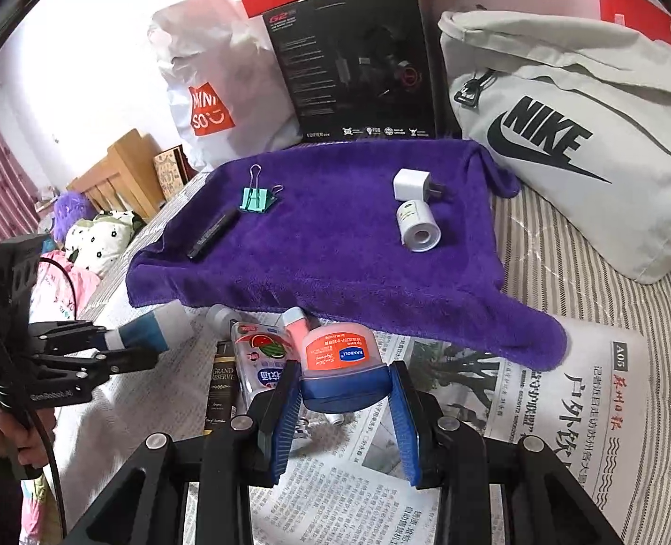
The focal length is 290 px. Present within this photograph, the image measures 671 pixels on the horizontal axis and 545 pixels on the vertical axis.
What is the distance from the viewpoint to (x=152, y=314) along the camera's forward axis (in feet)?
0.62

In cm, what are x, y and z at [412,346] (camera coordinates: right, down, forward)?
(4.8, 4.5, 17.0)

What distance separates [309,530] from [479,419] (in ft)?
0.37

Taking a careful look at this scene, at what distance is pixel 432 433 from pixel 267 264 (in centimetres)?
20.7

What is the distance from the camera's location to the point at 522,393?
0.420ft

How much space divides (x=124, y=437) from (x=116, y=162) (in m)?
0.90

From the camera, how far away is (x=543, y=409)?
0.12 m

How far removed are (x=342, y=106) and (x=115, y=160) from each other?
801mm

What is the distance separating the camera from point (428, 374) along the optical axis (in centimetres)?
15.5

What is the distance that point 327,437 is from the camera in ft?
0.47

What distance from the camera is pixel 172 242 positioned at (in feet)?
0.95

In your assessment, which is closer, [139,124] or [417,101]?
[417,101]

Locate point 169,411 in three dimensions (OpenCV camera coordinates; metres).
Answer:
(-0.129, 0.103, 0.175)

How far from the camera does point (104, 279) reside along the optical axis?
351 millimetres

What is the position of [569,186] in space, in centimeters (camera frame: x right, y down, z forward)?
(19.3, -7.8, 17.5)

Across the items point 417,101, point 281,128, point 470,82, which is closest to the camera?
point 470,82

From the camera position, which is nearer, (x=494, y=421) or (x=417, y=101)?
(x=494, y=421)

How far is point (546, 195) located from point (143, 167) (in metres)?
0.99

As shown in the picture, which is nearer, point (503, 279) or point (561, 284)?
point (503, 279)

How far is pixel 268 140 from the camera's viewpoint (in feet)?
1.35

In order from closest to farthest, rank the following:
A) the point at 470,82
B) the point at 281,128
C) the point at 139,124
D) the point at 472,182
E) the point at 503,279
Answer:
the point at 503,279
the point at 472,182
the point at 470,82
the point at 281,128
the point at 139,124

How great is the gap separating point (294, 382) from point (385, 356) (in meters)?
0.09

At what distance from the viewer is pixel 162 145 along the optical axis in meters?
0.73
